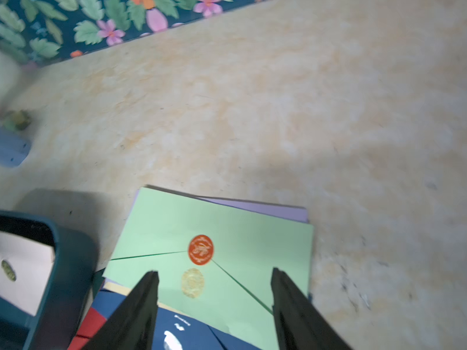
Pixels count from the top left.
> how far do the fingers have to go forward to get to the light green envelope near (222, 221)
The forward distance from the fingertips along the tool axis to the light green envelope near (222, 221) is 12.0 cm.
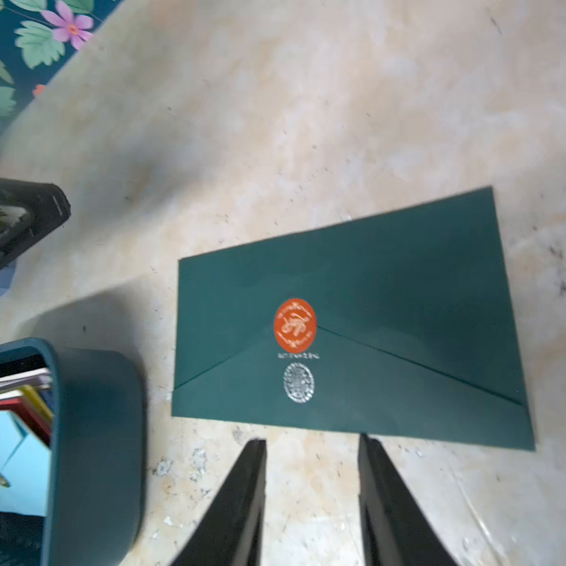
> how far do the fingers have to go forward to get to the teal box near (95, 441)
The forward distance from the fingertips along the tool axis to the teal box near (95, 441) is 7.2 cm.
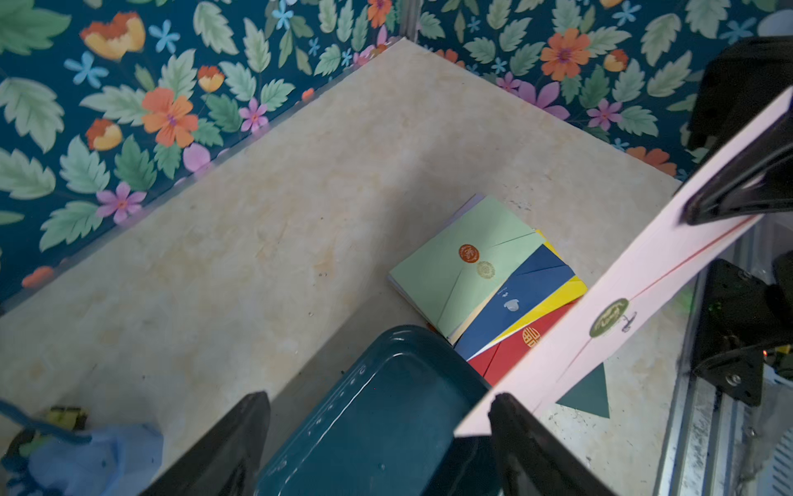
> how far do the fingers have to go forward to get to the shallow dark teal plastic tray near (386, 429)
The forward distance from the fingertips along the tool axis to the shallow dark teal plastic tray near (386, 429) is 12.8 cm.
